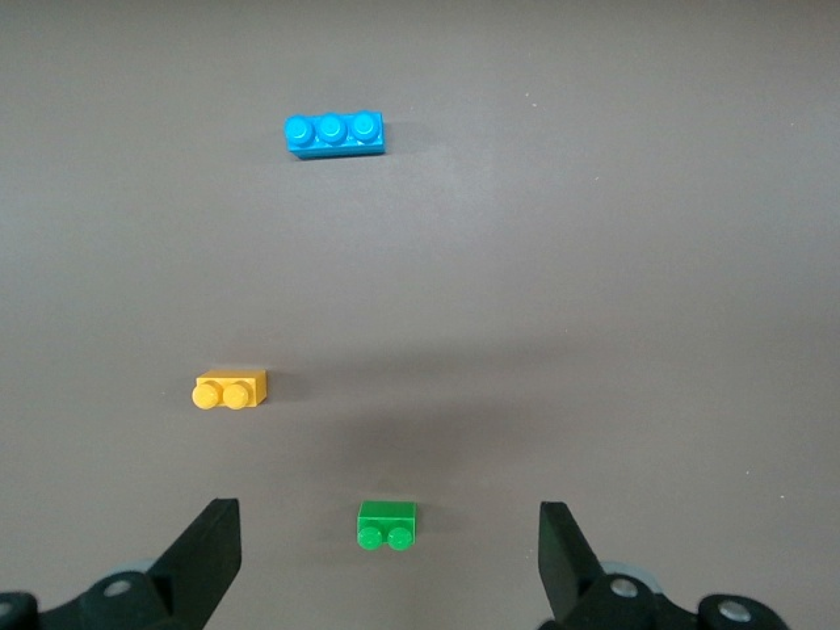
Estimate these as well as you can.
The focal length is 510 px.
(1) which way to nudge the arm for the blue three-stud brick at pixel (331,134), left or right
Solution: Left
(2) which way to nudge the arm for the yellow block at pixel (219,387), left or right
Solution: Left
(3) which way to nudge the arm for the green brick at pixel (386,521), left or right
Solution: Left
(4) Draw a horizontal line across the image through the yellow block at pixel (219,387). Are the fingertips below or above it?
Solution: Below
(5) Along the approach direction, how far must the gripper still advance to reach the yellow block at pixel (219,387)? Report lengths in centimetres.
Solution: Approximately 36.1 centimetres
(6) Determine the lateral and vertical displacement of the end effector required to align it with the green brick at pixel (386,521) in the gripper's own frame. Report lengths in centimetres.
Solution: 3.1 centimetres left, 19.1 centimetres down
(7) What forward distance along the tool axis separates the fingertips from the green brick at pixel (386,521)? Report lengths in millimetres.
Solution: Approximately 374 millimetres
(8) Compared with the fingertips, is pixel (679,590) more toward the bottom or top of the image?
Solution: Bottom
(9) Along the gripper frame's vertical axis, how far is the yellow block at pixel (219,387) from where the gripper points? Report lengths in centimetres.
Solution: 3.9 centimetres down
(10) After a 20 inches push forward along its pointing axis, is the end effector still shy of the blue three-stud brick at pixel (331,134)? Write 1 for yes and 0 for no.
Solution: 0
